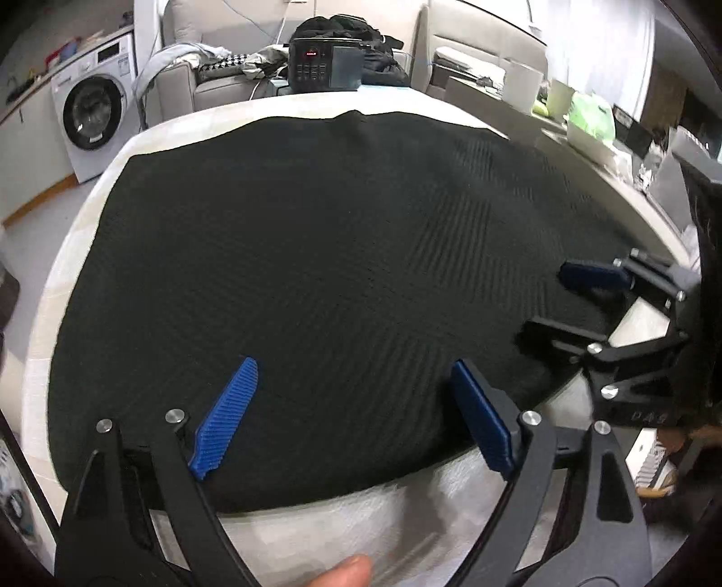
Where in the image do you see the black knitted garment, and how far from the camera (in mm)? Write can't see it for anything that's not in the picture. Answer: (326, 253), 181 mm
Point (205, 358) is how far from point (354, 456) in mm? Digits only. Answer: 88
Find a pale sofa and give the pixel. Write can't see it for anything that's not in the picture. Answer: (178, 92)
